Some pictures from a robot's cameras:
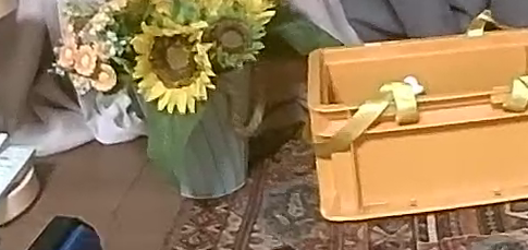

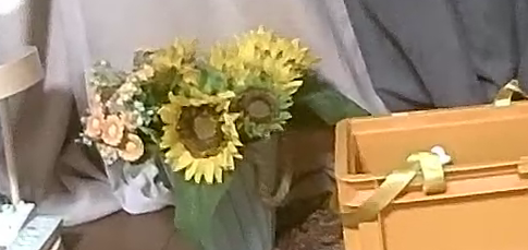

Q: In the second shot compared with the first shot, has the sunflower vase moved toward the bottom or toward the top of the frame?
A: toward the bottom
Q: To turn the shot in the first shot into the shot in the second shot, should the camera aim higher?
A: yes
